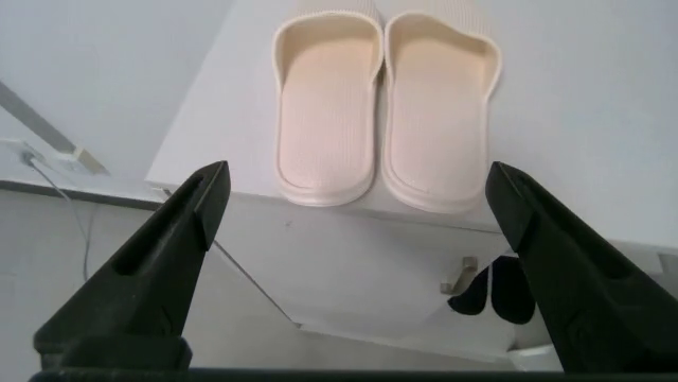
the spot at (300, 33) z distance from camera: 12.9 in.
